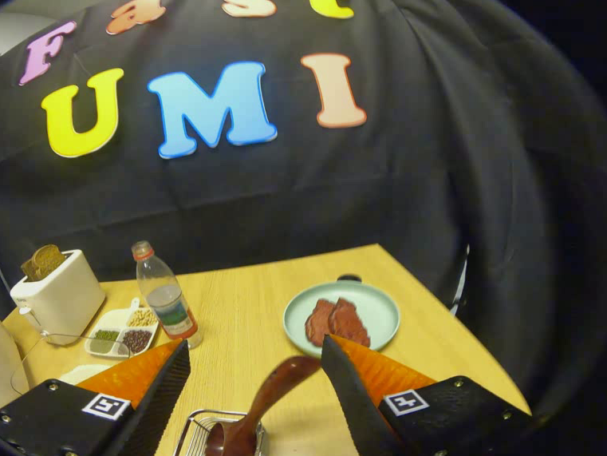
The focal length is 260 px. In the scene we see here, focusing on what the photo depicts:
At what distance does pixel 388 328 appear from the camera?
0.369 meters

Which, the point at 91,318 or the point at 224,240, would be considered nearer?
the point at 91,318

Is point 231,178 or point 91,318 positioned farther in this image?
point 231,178

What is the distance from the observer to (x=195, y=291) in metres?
0.529

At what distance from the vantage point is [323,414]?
238mm

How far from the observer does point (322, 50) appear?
0.618 m

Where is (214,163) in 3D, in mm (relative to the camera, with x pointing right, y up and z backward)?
(-234, 200, -640)

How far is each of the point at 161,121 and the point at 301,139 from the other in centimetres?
39.8

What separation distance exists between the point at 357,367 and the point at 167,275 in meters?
0.313

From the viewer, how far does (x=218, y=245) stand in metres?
0.704

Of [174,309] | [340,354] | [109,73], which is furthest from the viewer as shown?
[109,73]

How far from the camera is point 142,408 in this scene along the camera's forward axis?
0.187ft

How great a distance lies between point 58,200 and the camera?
0.526 meters

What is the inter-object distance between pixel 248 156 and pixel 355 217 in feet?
1.225

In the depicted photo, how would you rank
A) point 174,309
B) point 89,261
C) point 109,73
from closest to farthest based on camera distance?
1. point 174,309
2. point 109,73
3. point 89,261

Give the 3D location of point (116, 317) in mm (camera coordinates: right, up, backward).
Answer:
(-394, -224, -415)

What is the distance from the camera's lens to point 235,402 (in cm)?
26.0

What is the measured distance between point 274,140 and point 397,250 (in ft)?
1.785

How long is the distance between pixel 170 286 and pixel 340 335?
0.263 meters

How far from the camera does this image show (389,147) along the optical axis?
73.5cm

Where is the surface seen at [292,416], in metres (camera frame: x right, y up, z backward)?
(0.001, -0.263, -0.238)

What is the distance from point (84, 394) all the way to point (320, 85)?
0.820 meters

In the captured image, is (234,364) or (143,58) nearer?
(234,364)
